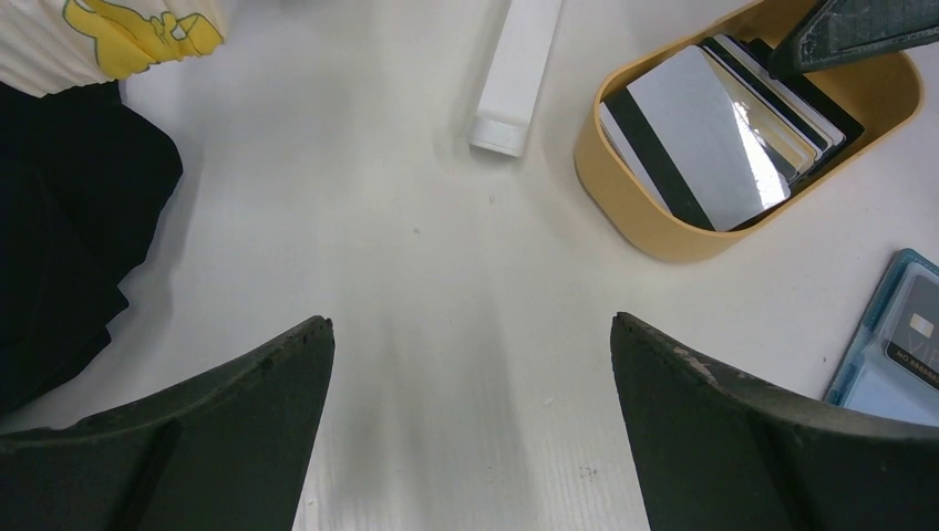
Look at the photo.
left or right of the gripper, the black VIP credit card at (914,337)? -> Right
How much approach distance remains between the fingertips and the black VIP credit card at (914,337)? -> 4.0 cm
